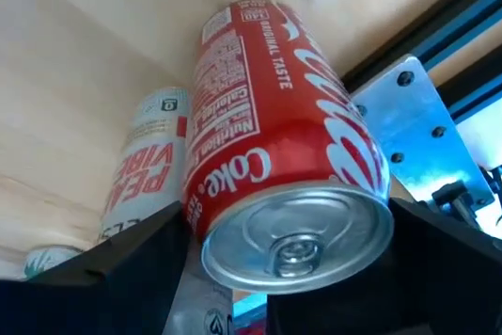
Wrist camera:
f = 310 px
Prompt: Tell me how to nudge the arm so it's aiming right at the red can at (288, 173). Report lengths in millimetres. Format: JSON Positive means right and up.
Response: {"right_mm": -4, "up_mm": 27}

Prompt: Where is the silver-grey soda can at (146, 187) left-right relative to the gripper fingers, and how far in millimetres? Format: JSON Use signs: + is right.
Response: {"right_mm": -61}

Prompt: Robot, how far up or down in your own frame do you need to shift to line up with the silver-grey soda can at (146, 187) in millimetres? Format: JSON Positive means up.
Response: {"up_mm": 1}

Prompt: Tell me how much farther the gripper must advance to line up with the silver-grey soda can at (146, 187). Report lengths in millimetres. Format: JSON
Response: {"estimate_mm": 23}

